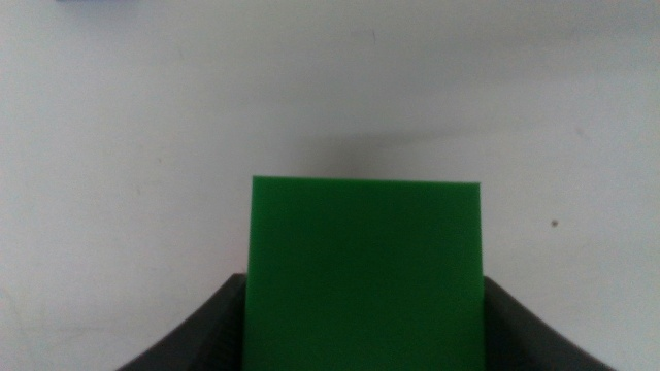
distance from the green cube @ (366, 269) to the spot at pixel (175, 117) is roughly 195 mm
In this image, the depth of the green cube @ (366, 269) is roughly 102 mm.
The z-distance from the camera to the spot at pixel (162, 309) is 237 mm.
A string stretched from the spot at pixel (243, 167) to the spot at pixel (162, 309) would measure 85 mm.
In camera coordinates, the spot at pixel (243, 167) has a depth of 259 mm.
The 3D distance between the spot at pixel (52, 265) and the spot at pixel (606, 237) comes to 298 mm.
